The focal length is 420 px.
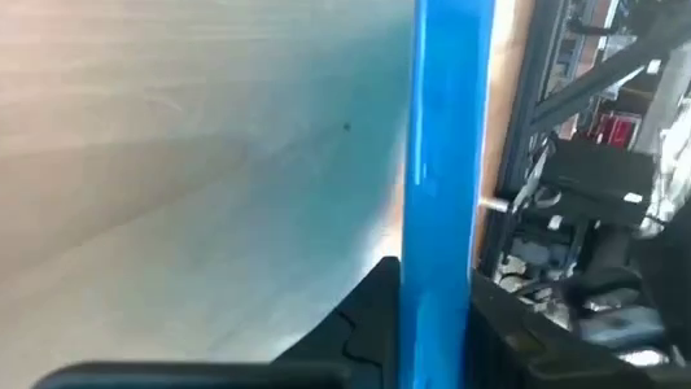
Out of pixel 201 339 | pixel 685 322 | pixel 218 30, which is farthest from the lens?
pixel 685 322

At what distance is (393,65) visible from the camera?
0.501 ft

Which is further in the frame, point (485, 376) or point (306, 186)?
point (306, 186)

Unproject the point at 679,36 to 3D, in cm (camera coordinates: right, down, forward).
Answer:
(26.9, -12.7, 32.4)

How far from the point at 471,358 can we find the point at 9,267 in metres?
0.08

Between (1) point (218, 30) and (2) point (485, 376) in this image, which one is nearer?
(2) point (485, 376)

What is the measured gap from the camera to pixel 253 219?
11.4cm

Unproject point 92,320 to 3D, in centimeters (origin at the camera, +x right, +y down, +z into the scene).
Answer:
(-4.9, 2.5, 8.3)

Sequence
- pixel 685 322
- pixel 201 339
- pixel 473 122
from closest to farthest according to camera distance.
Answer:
pixel 473 122
pixel 201 339
pixel 685 322

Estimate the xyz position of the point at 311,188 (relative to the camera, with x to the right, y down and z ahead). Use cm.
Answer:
(-1.0, -0.2, 13.1)

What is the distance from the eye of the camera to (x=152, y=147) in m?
0.08

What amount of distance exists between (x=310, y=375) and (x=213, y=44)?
0.08 meters

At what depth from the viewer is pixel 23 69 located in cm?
6.4

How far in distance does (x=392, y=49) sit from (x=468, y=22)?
0.09 m

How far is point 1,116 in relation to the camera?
6.3 cm

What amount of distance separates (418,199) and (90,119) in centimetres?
5.6

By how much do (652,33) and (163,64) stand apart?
0.40 metres

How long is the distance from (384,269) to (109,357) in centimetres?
6.0

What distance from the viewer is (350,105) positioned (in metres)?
0.14

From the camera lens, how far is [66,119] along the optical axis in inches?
2.76

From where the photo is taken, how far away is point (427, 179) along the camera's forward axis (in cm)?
6.6

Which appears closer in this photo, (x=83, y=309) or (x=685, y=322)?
(x=83, y=309)

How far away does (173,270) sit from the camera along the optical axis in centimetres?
9.7
